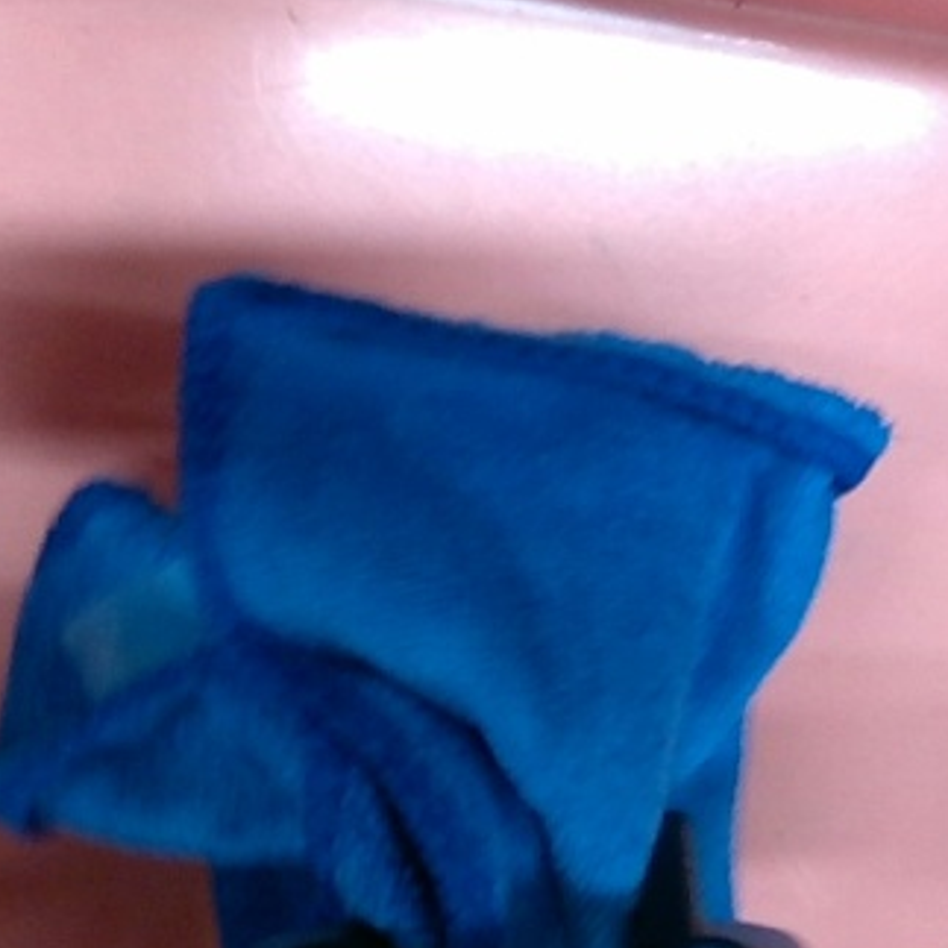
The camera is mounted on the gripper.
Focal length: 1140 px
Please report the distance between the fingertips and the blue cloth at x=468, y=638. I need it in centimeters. 5.1 cm
